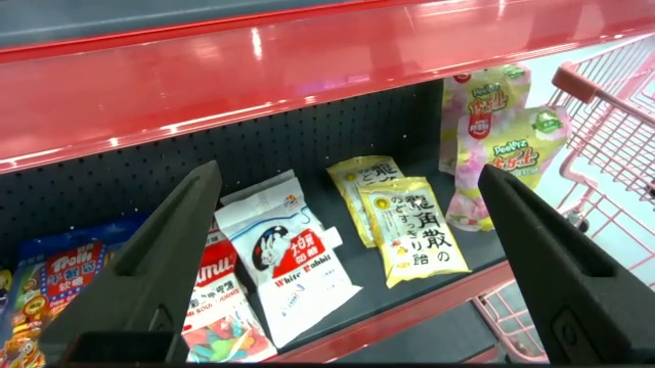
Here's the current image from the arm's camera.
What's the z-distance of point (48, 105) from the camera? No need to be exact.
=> 125 mm.
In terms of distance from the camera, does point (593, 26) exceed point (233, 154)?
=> Nope.
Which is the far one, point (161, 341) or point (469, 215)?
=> Point (469, 215).
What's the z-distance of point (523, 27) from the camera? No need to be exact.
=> 178 mm.
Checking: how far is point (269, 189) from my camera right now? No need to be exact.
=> 541 mm.
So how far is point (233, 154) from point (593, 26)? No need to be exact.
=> 469 mm.
